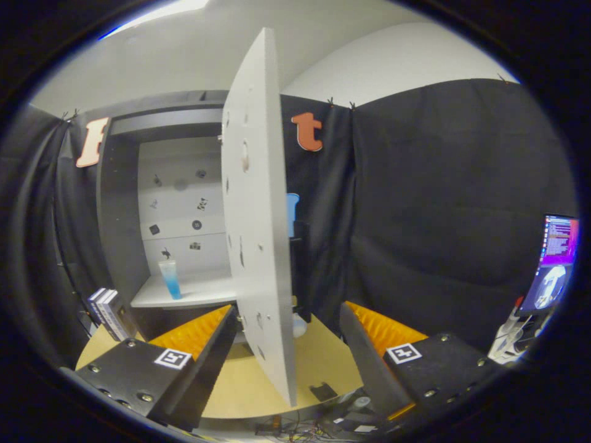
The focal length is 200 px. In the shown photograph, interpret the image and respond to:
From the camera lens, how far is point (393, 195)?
923 mm

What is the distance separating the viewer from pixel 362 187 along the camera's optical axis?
3.582 feet

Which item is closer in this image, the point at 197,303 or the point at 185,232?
the point at 197,303

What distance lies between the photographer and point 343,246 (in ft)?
3.784

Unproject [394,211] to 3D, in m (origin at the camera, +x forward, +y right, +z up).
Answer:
(0.919, 0.495, 0.062)

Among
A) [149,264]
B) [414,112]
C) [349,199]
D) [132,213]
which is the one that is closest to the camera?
[132,213]

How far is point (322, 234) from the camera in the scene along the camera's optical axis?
3.582 feet

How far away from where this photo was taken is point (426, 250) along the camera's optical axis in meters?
0.771

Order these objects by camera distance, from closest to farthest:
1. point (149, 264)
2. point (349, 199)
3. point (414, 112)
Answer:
point (149, 264) → point (414, 112) → point (349, 199)

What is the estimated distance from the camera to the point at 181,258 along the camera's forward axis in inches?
27.40

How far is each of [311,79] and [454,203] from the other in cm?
191.3

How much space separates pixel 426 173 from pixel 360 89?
35.72 inches

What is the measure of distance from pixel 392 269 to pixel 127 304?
112.4cm

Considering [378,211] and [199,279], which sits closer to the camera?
[199,279]

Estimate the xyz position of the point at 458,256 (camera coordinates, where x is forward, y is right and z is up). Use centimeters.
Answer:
(63.2, 69.3, -15.7)

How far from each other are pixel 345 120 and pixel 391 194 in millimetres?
620

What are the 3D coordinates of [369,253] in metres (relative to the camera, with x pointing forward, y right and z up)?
(1.055, 0.409, -0.202)

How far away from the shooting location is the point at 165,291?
1.666 feet

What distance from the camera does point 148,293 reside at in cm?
48.0

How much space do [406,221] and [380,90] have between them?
3.237ft

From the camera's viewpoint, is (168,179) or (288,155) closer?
(168,179)

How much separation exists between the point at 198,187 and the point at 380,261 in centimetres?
96.2

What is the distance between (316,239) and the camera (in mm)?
1093
